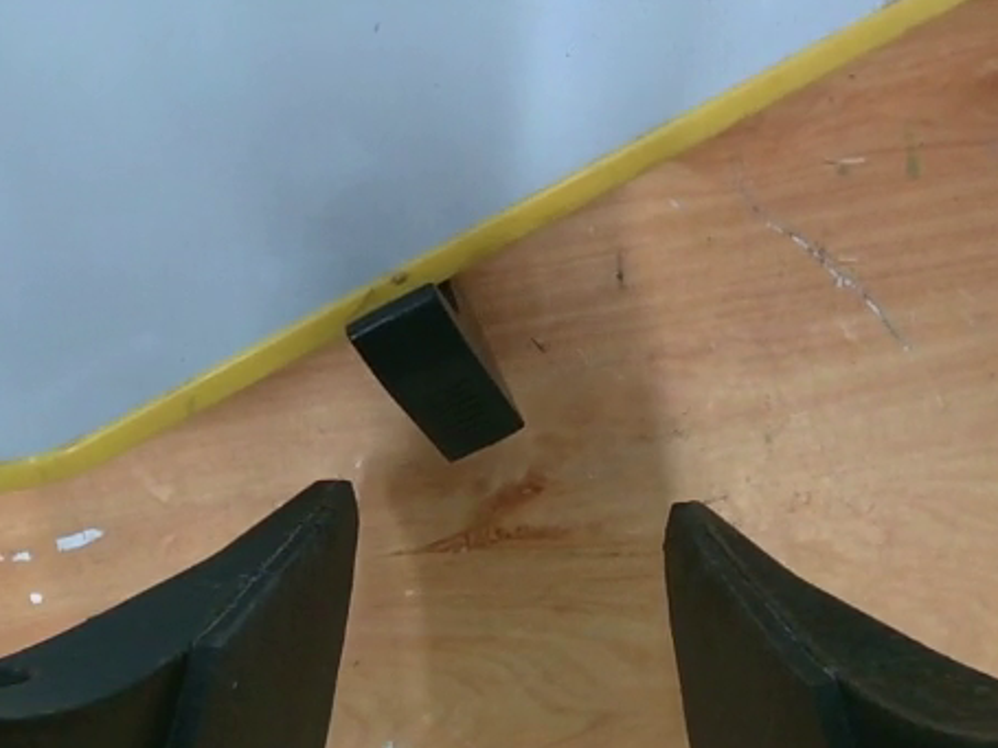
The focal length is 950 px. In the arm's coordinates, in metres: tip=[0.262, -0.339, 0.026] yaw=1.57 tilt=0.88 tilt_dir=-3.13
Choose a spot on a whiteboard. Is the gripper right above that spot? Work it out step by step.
Whiteboard: pixel (20, 121)
Going straight down, the gripper lands at: (510, 509)
Offset right in the picture: about -0.045 m
Offset up in the picture: about 0.043 m
Picture right, in the arm's axes = (cos(yaw), sin(yaw)) = (cos(1.57), sin(1.57)) = (0.001, 1.000)
Picture up, in the arm's axes = (-sin(yaw), cos(yaw)) = (-1.000, 0.001)
Move = offset right * picture right + offset up * picture up = -0.045 * (0.001, 1.000) + 0.043 * (-1.000, 0.001) = (-0.043, -0.045) m
New position = tip + move = (0.262, -0.339) + (-0.043, -0.045) = (0.219, -0.384) m
Length of the move = sqrt((-0.043)^2 + (-0.045)^2) = 0.062 m
Lined up (within 0.02 m)? 0.062 >= 0.02, so no
